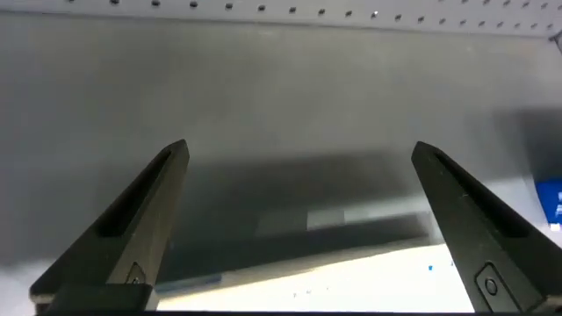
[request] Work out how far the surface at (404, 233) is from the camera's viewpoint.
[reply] 8.1 in
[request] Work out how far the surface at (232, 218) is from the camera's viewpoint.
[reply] 7.0 in
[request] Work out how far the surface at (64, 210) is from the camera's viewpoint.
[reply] 6.1 in
